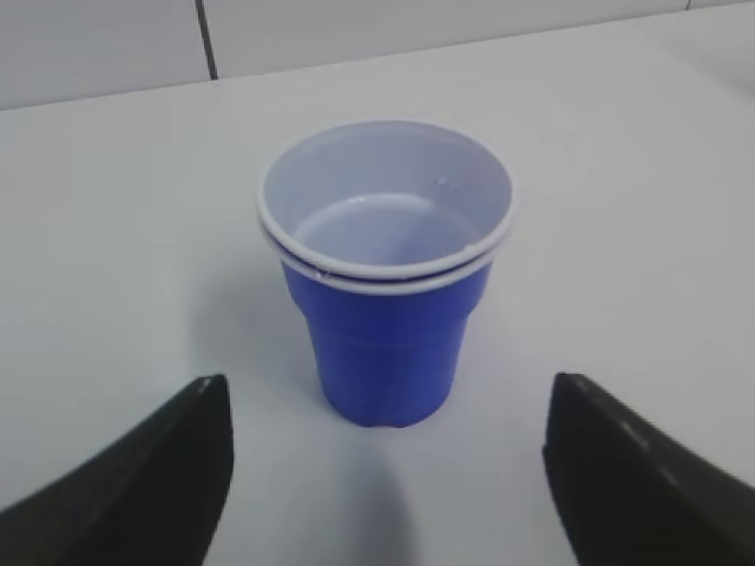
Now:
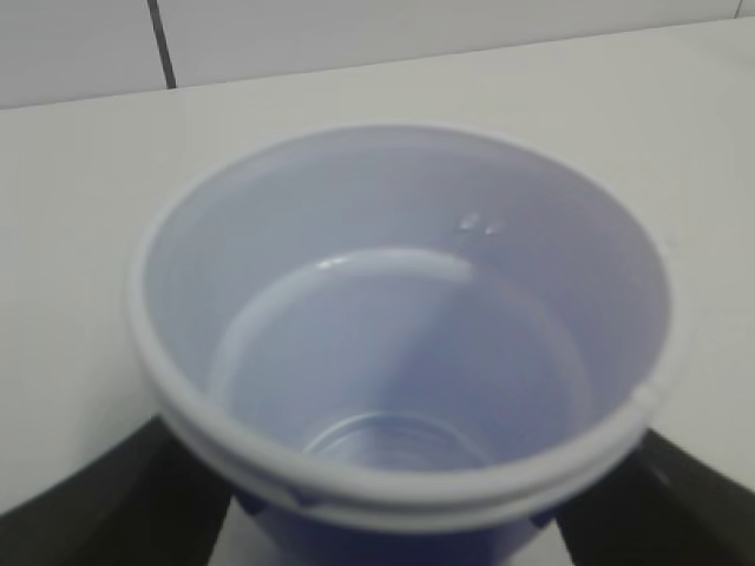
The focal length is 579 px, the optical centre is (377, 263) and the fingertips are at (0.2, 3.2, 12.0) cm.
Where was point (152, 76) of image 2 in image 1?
[198, 69]
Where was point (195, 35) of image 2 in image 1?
[233, 36]
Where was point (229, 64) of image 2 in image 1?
[260, 58]
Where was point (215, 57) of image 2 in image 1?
[248, 53]
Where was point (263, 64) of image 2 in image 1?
[287, 57]
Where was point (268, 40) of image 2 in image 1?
[290, 38]
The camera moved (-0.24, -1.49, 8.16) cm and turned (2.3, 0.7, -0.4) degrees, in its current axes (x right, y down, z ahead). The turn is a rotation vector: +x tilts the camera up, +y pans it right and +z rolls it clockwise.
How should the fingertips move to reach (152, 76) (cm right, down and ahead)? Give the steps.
Match in image 1: (198, 69)
Lens distortion: small
With the camera's turn undone = (198, 69) rotated by (-2.3, -0.7, 0.4) degrees = (194, 93)
Shift in x = 194 - 152 = 42 px
Pixels from centre = 194 - 377 = -183 px
Depth = (focal length · move right - pixels from centre · move ahead) / shift = (579 · (-0.24) - (-183) · 8.16) / 42 = (-138.96 - (-1493.28)) / 42 = 1354.32 / 42 = 32.2 cm
Right of the camera ≈ -12.3 cm
Down from the camera ≈ -10.3 cm
From the fingertips = (right, down, depth) - fingertips = (-12.3, -10.3, 32.2) - (0.2, 3.2, 12.0) = (-12.5, -13.5, 20.2) cm
Is that point where the fingertips would close? no
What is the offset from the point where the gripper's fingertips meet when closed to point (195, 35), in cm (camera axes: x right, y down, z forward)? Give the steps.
Match in image 1: (233, 36)
Lens distortion: small
With the camera's turn undone = (233, 36) rotated by (-2.3, -0.7, 0.4) degrees = (229, 61)
Shift in x = 229 - 195 = 34 px
Pixels from centre = 229 - 377 = -148 px
Depth = (focal length · move right - pixels from centre · move ahead) / shift = (579 · (-0.24) - (-148) · 8.16) / 34 = (-138.96 - (-1207.68)) / 34 = 1068.72 / 34 = 31.4 cm
Right of the camera = (x - centre x) · depth / focal length = (195 - 377) · 31.4 / 579 = -9.9 cm
Down from the camera = (y - centre y) · depth / focal length = (35 - 263) · 31.4 / 579 = -12.4 cm
From the fingertips = (right, down, depth) - fingertips = (-9.9, -12.4, 31.4) - (0.2, 3.2, 12.0) = (-10.1, -15.6, 19.4) cm
Is that point where the fingertips would close? no
